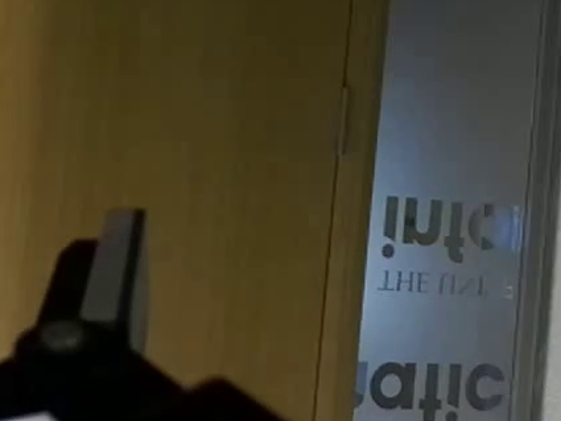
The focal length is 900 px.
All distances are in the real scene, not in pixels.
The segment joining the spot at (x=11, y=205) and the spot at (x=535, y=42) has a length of 94 cm.
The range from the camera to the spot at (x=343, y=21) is 135 cm.
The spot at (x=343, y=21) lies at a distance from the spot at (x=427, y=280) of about 47 cm.
